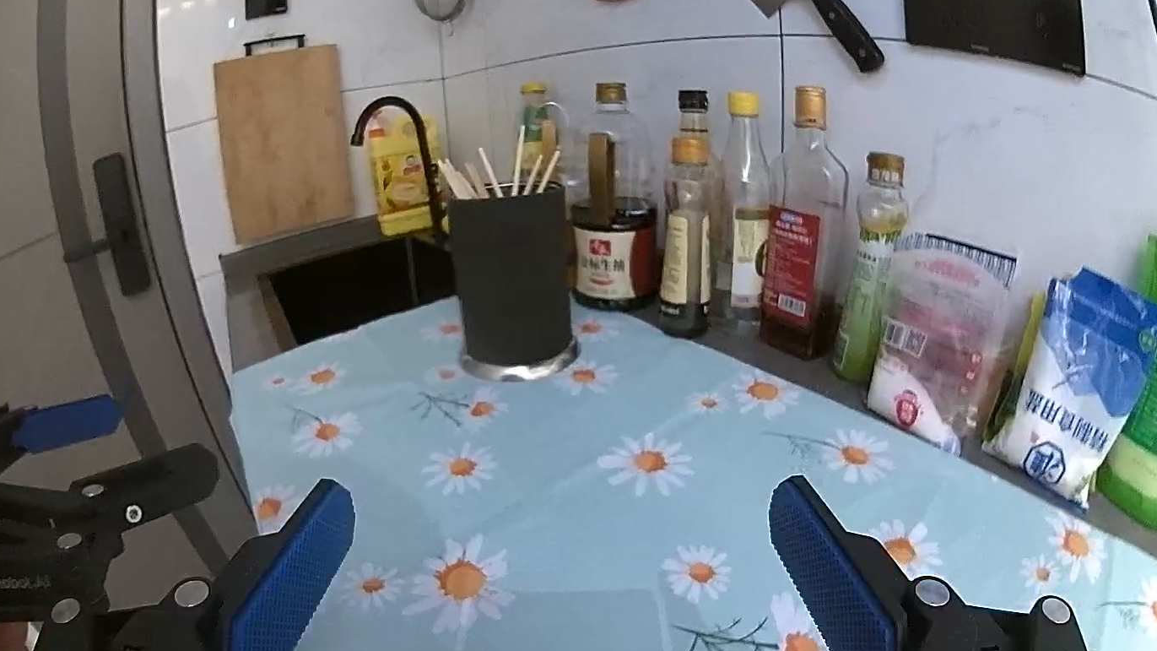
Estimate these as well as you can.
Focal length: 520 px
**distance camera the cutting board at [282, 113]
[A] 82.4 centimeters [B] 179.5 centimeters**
A

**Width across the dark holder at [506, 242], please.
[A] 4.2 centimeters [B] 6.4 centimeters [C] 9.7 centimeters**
C

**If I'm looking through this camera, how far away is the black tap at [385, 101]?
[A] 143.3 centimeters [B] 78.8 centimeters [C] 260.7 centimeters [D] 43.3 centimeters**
B

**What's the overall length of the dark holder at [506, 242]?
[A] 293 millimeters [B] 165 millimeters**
B

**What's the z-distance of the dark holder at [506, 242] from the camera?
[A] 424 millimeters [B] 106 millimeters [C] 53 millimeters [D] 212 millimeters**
A

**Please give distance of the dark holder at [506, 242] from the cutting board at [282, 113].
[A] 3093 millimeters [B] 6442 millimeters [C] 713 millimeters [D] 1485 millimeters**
C

